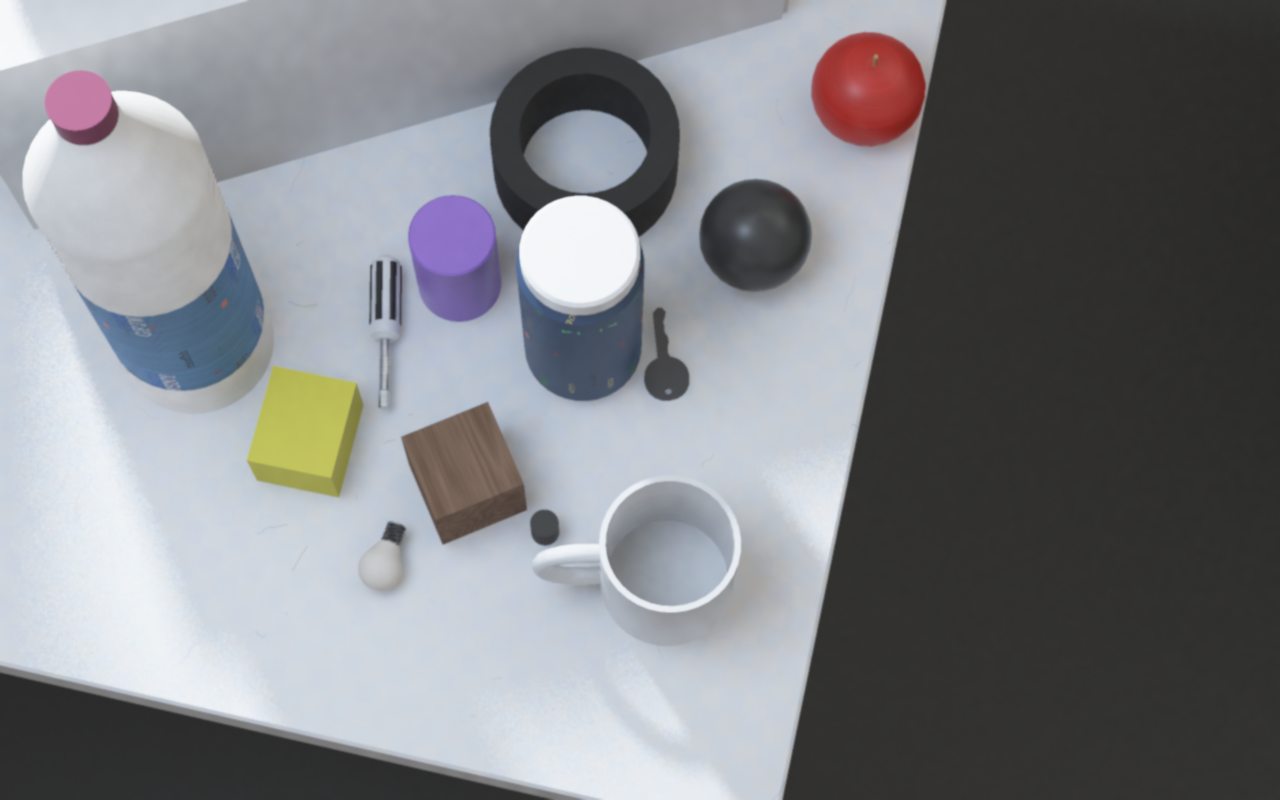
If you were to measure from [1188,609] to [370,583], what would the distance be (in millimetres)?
968

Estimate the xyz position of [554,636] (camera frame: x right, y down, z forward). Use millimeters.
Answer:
(-48, 131, 1251)

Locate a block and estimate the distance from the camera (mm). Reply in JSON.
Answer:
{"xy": [305, 431], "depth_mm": 1247}

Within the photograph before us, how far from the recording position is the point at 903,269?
2.074 meters

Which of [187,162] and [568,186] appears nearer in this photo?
[187,162]

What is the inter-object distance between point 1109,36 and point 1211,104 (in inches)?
4.59

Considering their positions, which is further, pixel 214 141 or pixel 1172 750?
pixel 1172 750

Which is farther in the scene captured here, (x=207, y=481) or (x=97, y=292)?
(x=207, y=481)

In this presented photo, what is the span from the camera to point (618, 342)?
1218 mm

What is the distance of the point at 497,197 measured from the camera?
52.63 inches

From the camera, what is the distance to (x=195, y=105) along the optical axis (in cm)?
124.4

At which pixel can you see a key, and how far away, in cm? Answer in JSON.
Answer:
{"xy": [665, 366], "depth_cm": 130.0}

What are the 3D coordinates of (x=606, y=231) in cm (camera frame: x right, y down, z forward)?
(-1.7, -8.8, 116.9)

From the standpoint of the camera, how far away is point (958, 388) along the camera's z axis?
203.7cm

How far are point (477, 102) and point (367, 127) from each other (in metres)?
0.068

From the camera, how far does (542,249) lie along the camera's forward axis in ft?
3.824

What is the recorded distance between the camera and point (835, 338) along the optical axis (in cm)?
131.0

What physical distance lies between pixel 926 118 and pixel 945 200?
0.281 feet

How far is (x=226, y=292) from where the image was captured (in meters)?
1.175
